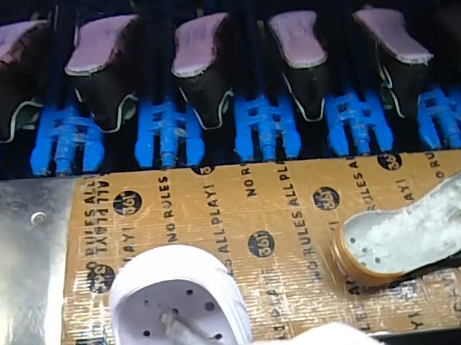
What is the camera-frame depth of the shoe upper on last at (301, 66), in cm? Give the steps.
Edges: (289, 11), (319, 120)
True span parallel to the image plane ≈ 17.2 cm
Apparent span = √((319 − 289)² + (120 − 11)²) = 113 px
Focal length ≈ 420 px
Distance from the camera = focal length × true span / apparent span = 420 × 17.2 / 113 = 63.9 cm
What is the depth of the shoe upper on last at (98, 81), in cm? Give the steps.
Edges: (107, 16), (105, 133)
True span parallel to the image plane ≈ 16.7 cm
Apparent span = √((107 − 105)² + (133 − 16)²) = 117 px
Distance from the camera = focal length × true span / apparent span = 420 × 16.7 / 117 = 59.9 cm
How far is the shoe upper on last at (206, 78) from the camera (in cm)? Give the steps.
Edges: (198, 17), (204, 130)
True span parallel to the image plane ≈ 16.6 cm
Apparent span = √((204 − 198)² + (130 − 17)²) = 113 px
Distance from the camera = focal length × true span / apparent span = 420 × 16.6 / 113 = 61.7 cm
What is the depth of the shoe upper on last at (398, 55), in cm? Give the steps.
Edges: (370, 6), (414, 117)
True span parallel to the image plane ≈ 18.4 cm
Apparent span = √((414 − 370)² + (117 − 6)²) = 119 px
Distance from the camera = focal length × true span / apparent span = 420 × 18.4 / 119 = 64.9 cm
